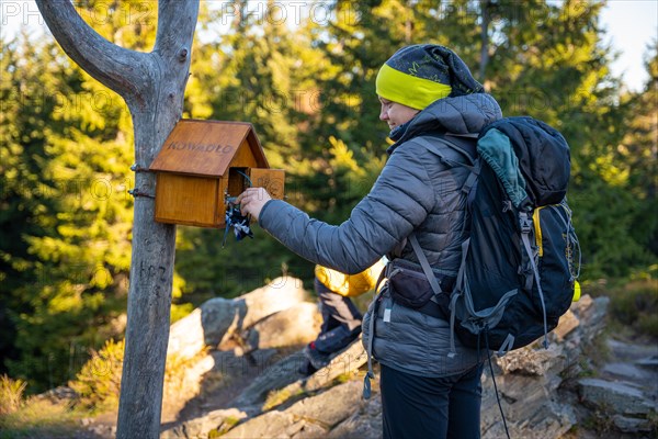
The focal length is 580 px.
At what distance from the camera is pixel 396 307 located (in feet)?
7.43

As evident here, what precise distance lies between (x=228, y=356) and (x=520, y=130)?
6.11 metres

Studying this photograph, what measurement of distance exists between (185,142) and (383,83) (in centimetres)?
119

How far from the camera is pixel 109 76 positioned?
296 cm

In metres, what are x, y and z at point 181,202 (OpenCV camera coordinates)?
(-0.76, -0.09, 2.98)

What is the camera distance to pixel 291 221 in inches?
89.8

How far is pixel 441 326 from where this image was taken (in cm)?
221

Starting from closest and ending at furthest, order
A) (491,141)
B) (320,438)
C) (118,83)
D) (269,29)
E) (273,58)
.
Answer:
1. (491,141)
2. (118,83)
3. (320,438)
4. (273,58)
5. (269,29)

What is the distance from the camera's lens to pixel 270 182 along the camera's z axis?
3.09 metres

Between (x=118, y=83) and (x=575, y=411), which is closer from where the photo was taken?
(x=118, y=83)

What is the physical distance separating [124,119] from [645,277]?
11.5 m

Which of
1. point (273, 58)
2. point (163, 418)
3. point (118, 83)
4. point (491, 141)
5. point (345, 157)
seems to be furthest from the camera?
point (273, 58)

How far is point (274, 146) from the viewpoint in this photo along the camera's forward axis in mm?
16234

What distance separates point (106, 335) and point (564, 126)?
37.1ft

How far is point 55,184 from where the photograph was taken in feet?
50.5

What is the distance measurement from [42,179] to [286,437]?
50.5 ft

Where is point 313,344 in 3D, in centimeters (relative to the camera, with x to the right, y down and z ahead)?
(-16, 125, 586)

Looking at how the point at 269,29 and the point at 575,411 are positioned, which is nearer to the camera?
the point at 575,411

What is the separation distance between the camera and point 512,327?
2.14 m

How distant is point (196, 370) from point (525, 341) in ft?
18.6

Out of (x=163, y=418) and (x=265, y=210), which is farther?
(x=163, y=418)

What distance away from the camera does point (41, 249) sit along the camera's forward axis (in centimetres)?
1362

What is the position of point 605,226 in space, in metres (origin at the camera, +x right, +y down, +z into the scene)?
(6.77, 0.17, 14.24)
